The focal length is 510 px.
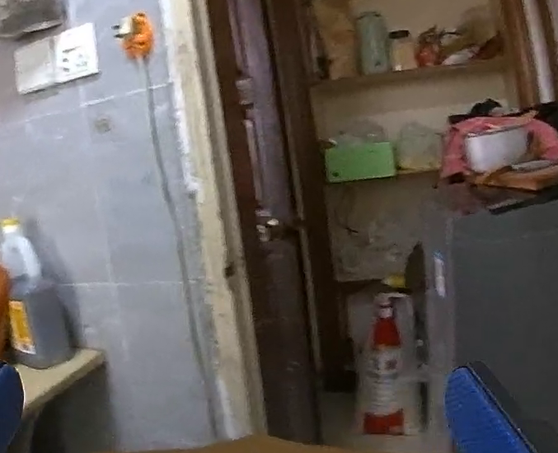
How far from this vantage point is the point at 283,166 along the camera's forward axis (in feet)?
4.656

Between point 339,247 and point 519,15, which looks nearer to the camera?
point 519,15

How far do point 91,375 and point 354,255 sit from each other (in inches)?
52.03

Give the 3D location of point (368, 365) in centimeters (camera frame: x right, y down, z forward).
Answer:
(31.3, 47.4, 167.6)

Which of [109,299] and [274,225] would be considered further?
[274,225]

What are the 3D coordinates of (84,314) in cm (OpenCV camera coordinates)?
(-33.6, 15.5, 82.5)

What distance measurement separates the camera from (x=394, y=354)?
162.2 centimetres

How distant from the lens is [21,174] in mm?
809

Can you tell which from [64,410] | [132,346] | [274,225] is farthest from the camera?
[274,225]

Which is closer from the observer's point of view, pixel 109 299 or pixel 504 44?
pixel 109 299

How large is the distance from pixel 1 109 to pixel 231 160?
43.7cm

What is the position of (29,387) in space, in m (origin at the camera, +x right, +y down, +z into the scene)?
(-0.381, 0.254, 0.688)

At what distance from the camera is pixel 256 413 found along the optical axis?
82.1cm

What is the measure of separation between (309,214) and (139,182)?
1.162 m

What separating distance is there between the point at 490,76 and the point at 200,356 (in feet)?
5.332

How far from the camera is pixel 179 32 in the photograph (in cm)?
70.6

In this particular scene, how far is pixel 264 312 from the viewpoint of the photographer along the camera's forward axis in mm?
872

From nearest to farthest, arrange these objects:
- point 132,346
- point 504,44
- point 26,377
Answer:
point 26,377 < point 132,346 < point 504,44

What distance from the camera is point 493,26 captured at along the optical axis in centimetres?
176.7

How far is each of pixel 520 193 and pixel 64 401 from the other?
3.409ft

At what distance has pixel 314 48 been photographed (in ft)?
6.214

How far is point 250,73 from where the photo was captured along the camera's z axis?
1.407 metres

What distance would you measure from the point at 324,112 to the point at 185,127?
1.335 m
